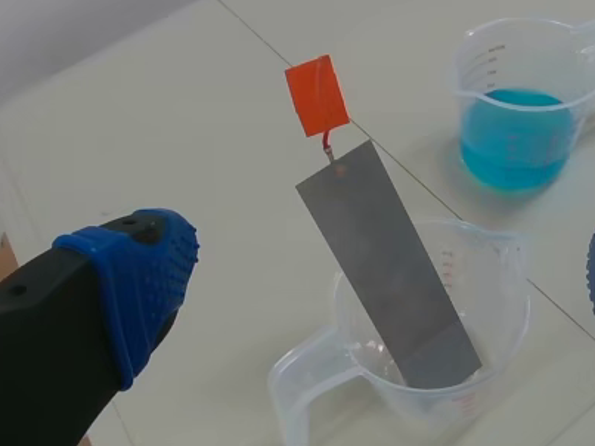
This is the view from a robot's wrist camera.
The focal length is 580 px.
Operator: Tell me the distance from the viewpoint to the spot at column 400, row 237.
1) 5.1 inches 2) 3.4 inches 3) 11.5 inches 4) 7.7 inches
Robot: 3) 11.5 inches
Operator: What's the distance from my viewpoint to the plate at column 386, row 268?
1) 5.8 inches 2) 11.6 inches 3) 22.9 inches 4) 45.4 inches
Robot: 2) 11.6 inches
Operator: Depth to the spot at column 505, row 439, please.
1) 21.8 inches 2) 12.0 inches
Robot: 2) 12.0 inches
